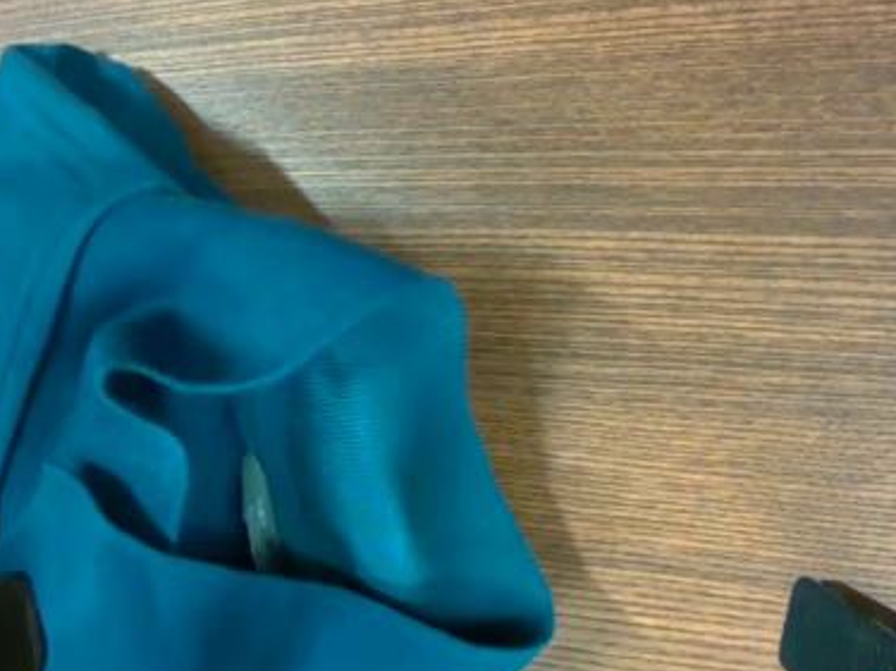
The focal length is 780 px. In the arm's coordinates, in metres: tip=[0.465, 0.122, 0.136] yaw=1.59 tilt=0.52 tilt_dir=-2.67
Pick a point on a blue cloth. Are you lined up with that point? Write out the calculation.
Blue cloth: at (46, 416)
Where the gripper would land: (549, 462)
Gap right in the picture ≈ -0.134 m
Gap up in the picture ≈ 0.015 m
Picture right, in the arm's axes = (cos(yaw), sin(yaw)) = (cos(1.59), sin(1.59)) = (-0.019, 1.000)
Picture up, in the arm's axes = (-sin(yaw), cos(yaw)) = (-1.000, -0.019)
Move = gap right * picture right + gap up * picture up = -0.134 * (-0.019, 1.000) + 0.015 * (-1.000, -0.019) = (-0.012, -0.134) m
New position = tip + move = (0.465, 0.122) + (-0.012, -0.134) = (0.453, -0.012) m
Length of the move = sqrt((-0.012)^2 + (-0.134)^2) = 0.135 m
Lined up (within 0.02 m)? 0.135 >= 0.02, so no
